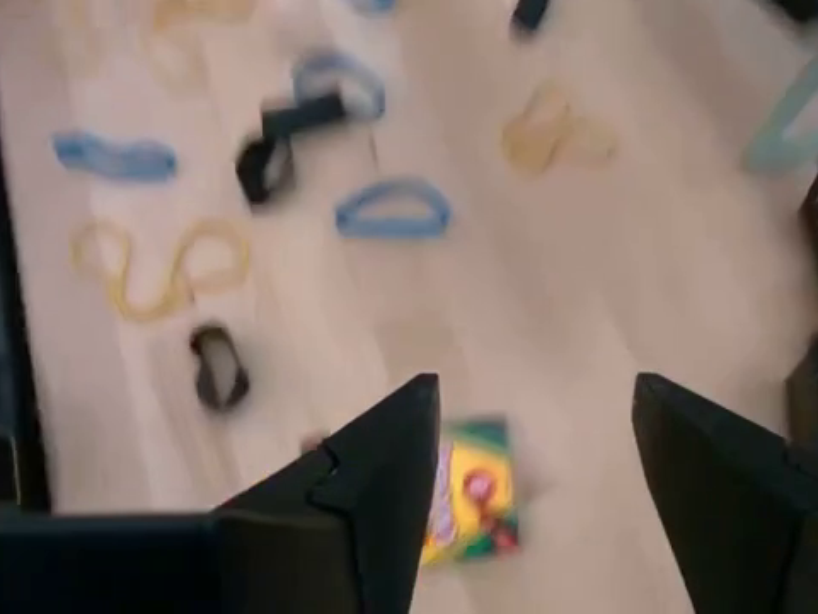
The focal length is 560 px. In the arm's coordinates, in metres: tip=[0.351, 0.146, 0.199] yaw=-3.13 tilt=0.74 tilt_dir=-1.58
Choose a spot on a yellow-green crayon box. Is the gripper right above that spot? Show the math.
Yellow-green crayon box: pixel (472, 510)
Spot straight below the gripper: (505, 480)
Gap right in the image ≈ -0.017 m
Gap up in the image ≈ -0.016 m
Image right, in the arm's axes = (cos(yaw), sin(yaw)) = (cos(-3.13), sin(-3.13)) = (-1.000, -0.012)
Image up, in the arm's axes = (-sin(yaw), cos(yaw)) = (0.012, -1.000)
Move = gap right × image right + gap up × image up = -0.017 × (-1.000, -0.012) + (-0.016) × (0.012, -1.000) = (0.017, 0.016) m
Goal = tip + move = (0.351, 0.146) + (0.017, 0.016) = (0.368, 0.162) m
Length of the move = √(0.017² + 0.016²) = 0.023 m
Lined up (within 0.02 m)? 0.023 ≥ 0.02, so no
